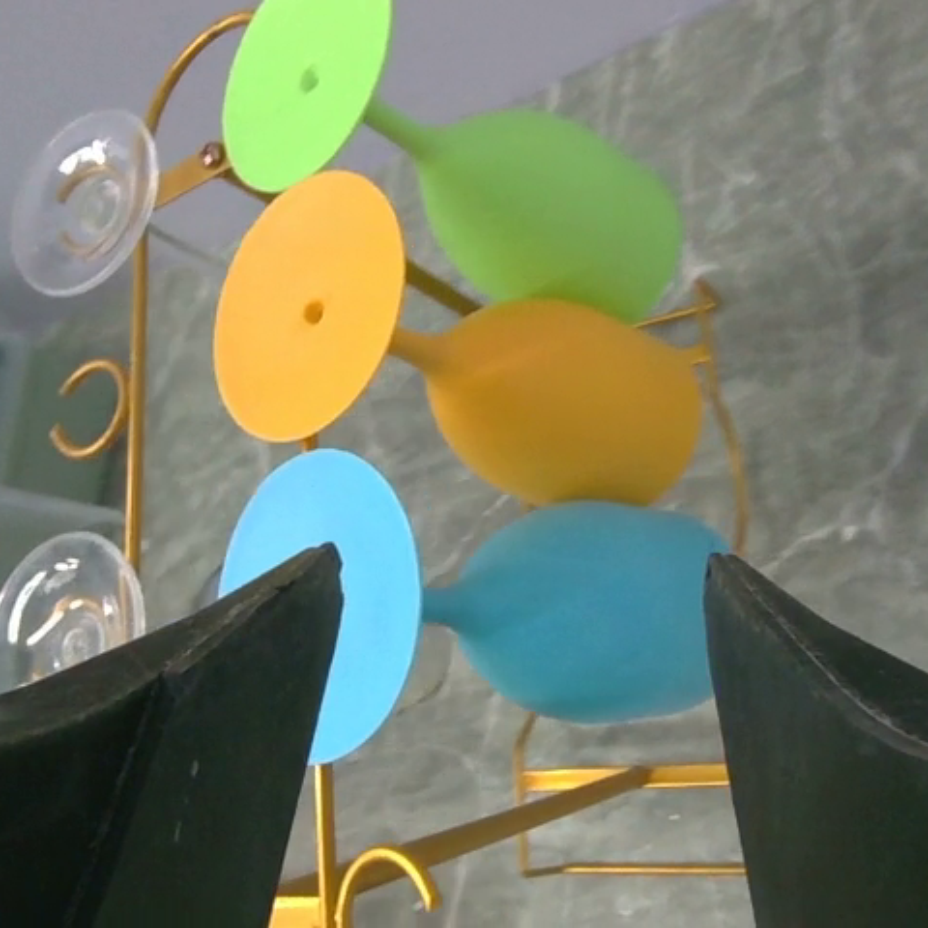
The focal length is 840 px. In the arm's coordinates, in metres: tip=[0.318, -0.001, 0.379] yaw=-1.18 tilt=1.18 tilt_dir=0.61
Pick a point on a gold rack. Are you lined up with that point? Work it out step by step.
Gold rack: at (362, 878)
Going straight down, the gripper lands at: (862, 644)
Error right in the image ≈ -0.070 m
Error up in the image ≈ -0.067 m
Image right, in the arm's axes = (cos(yaw), sin(yaw)) = (cos(-1.18), sin(-1.18)) = (0.381, -0.925)
Image up, in the arm's axes = (-sin(yaw), cos(yaw)) = (0.925, 0.381)
Move = error right · image right + error up · image up = -0.070 · (0.381, -0.925) + (-0.067) · (0.925, 0.381) = (-0.089, 0.039) m
Goal = tip + move = (0.318, -0.001) + (-0.089, 0.039) = (0.229, 0.038) m
Length of the move = √((-0.089)² + 0.039²) = 0.097 m
Lined up (within 0.02 m)? 0.097 ≥ 0.02, so no
